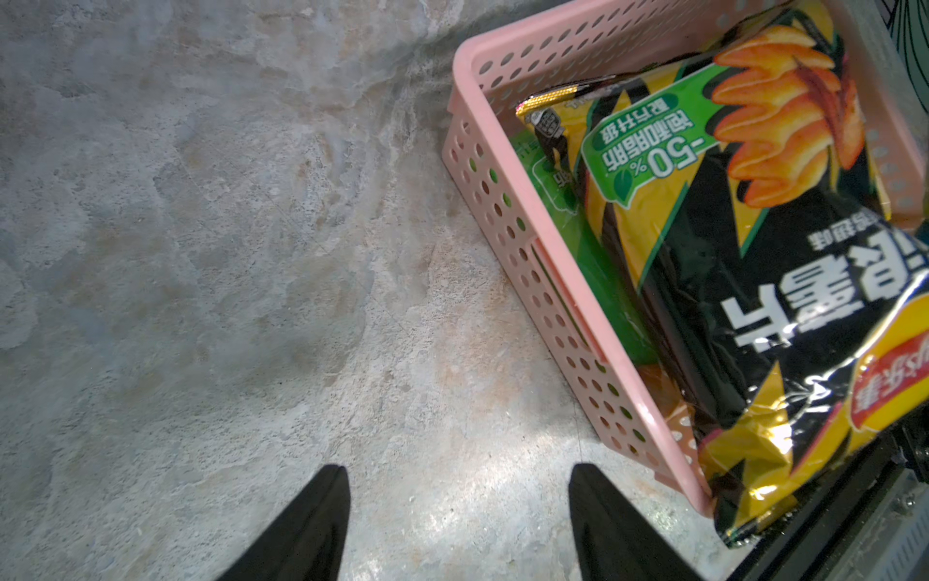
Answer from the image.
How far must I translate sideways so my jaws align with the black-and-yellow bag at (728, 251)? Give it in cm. Right by 11.4 centimeters.
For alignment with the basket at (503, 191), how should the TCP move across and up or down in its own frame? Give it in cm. Right by 2.4 centimeters, then up by 5.5 centimeters.
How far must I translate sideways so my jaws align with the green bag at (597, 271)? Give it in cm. Right by 8.0 centimeters.
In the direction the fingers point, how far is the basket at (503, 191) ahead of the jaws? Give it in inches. 4.7 inches.
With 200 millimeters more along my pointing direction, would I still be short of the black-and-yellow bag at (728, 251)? No.
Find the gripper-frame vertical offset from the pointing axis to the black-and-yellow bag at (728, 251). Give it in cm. Up by 4.2 centimeters.
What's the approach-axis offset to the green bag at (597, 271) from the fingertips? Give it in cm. 11.0 centimeters.
